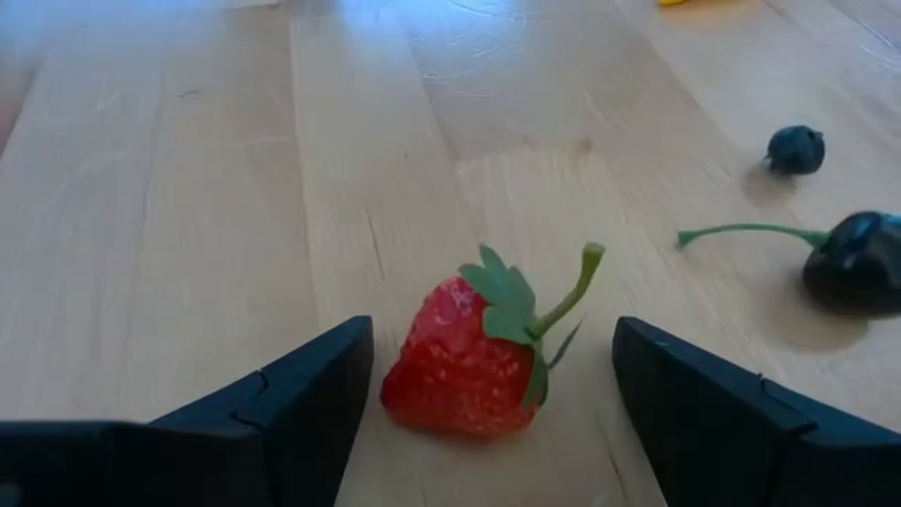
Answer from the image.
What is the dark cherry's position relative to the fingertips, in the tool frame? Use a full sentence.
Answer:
Using the gripper's own axes, the move from the fingertips to the dark cherry is 3 in right, 1 in up and 0 in forward.
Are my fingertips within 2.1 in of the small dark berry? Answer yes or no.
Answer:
No
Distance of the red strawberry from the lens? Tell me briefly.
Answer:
The red strawberry is at a depth of 4 in.
